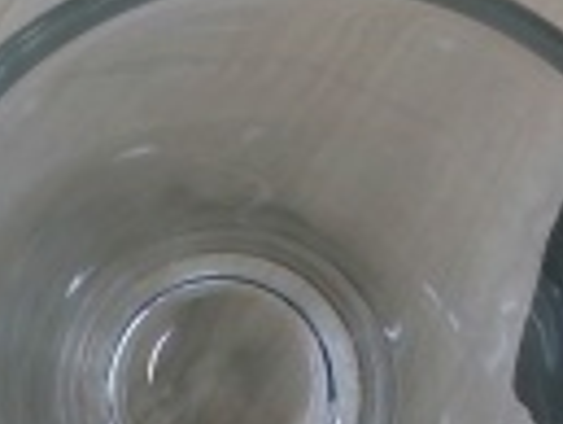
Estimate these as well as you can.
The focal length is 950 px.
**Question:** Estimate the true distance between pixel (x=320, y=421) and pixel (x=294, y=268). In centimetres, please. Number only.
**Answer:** 2.8

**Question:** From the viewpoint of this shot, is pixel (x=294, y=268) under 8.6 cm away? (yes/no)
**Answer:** no

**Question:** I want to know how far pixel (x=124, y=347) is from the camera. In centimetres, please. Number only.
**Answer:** 16.8

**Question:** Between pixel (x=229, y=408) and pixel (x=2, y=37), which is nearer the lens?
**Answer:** pixel (x=229, y=408)

